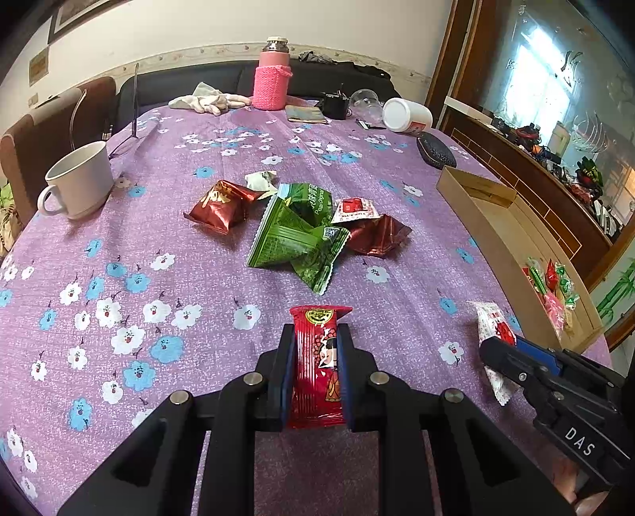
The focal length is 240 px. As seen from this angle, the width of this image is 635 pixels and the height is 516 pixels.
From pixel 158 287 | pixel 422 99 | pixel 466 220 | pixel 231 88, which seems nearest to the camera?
pixel 158 287

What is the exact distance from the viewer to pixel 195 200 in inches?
8.59

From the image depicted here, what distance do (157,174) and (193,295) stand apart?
0.657 feet

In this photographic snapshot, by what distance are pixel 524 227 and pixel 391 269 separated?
0.35m

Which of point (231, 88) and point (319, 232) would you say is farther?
point (231, 88)

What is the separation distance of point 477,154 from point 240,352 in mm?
1359

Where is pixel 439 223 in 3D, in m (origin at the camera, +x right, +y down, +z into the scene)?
(0.145, -0.051, 0.258)

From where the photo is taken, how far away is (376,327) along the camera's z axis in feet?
0.52

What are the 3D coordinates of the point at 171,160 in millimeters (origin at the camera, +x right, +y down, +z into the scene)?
(-196, -143, 266)

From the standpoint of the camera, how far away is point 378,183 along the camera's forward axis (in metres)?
0.28

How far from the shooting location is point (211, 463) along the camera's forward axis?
0.04 metres

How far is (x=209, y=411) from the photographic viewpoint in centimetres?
6.6

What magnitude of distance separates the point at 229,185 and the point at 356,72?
61.30 inches

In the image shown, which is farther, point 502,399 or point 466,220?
point 466,220

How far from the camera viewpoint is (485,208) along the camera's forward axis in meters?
0.32

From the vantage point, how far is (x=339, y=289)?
17.6cm

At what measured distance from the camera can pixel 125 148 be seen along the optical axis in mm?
270

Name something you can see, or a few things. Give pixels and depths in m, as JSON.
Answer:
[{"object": "purple flowered bench", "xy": [119, 246], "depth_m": 0.162}, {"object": "red snack packet", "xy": [317, 369], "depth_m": 0.102}]
